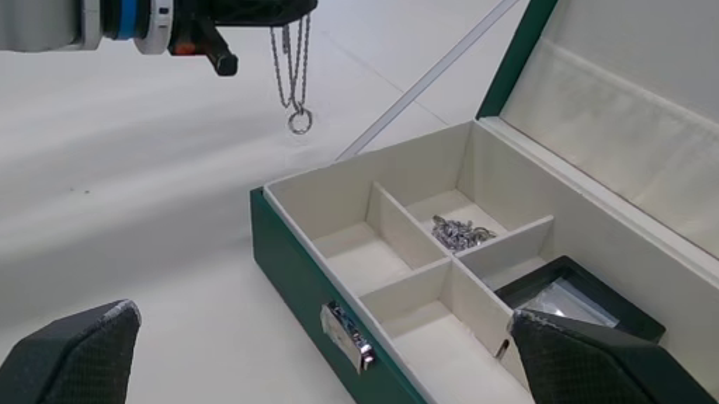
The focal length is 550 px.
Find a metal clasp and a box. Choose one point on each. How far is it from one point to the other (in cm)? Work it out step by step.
Metal clasp: pixel (339, 326), depth ≈ 25.7 cm
Box: pixel (596, 157), depth ≈ 32.5 cm
Offset in the image plane ≈ 18.5 cm
Depth offset = 32.5 − 25.7 = 6.8 cm
Straight-line distance = √(offset in the image plane² + depth offset²) = √(18.5² + 6.8²) = 19.7 cm
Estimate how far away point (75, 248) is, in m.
0.373
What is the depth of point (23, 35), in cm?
27.9
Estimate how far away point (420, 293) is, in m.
0.318
